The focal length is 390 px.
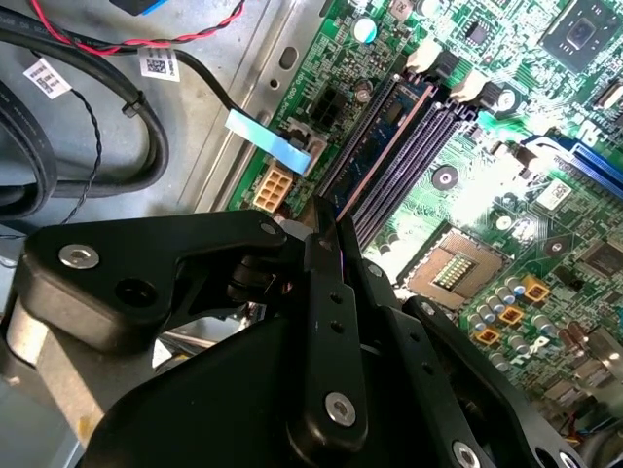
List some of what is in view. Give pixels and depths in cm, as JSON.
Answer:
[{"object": "ram", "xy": [384, 128], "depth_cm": 14.1}]

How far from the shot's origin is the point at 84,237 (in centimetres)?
7.3

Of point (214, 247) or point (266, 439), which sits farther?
point (214, 247)

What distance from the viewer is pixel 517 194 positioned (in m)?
0.18

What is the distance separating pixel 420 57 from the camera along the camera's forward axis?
0.438ft

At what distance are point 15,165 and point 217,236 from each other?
146mm

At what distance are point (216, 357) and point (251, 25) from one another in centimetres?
13.6

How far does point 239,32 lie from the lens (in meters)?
0.16

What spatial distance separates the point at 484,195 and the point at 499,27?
0.07 m

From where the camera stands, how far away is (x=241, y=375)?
0.07m

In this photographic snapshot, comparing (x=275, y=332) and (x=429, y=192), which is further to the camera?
(x=429, y=192)

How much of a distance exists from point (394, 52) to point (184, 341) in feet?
0.62

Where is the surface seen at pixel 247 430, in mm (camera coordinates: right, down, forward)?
(-10, 31, 60)

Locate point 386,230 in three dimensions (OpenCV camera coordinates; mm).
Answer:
(38, -1, 189)

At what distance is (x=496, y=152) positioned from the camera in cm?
17.0

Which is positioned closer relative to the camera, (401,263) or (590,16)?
(590,16)

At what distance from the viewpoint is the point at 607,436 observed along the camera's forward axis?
0.634 ft

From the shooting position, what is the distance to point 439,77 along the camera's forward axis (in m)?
0.14
